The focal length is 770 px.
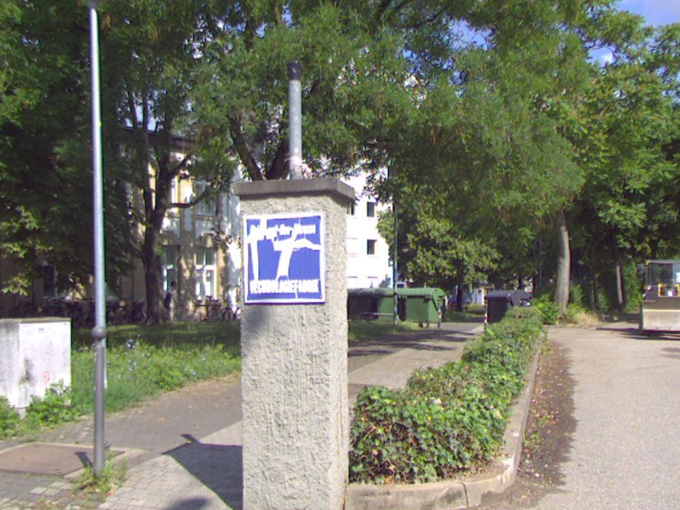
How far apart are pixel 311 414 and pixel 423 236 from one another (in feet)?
128

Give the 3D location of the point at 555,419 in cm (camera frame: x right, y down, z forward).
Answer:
(215, 159, 780)

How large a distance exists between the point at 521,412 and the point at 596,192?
2766 cm

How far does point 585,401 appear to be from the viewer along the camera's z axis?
9.24 meters

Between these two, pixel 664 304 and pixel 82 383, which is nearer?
pixel 82 383

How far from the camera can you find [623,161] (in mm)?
34187

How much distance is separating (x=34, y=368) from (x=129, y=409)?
1.12 meters

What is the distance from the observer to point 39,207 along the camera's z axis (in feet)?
48.1

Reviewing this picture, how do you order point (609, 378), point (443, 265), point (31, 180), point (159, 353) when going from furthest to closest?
1. point (443, 265)
2. point (31, 180)
3. point (609, 378)
4. point (159, 353)

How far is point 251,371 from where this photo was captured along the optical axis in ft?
14.7

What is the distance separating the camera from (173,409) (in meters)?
8.00

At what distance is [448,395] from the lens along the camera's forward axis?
6.03 m

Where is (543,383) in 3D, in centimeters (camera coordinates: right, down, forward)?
(277, 171, 1071)

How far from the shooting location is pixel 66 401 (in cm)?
776

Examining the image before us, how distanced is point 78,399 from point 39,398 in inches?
29.0

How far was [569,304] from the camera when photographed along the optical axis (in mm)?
31034

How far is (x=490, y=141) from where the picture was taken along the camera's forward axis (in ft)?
46.3

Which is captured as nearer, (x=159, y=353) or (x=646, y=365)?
(x=159, y=353)

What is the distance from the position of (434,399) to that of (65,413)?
3.98m

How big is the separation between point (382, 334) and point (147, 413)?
480 inches

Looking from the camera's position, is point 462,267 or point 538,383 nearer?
point 538,383

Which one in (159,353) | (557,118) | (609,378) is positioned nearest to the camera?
(159,353)

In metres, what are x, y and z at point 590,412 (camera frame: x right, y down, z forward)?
(2.67, 1.64, 8.38)
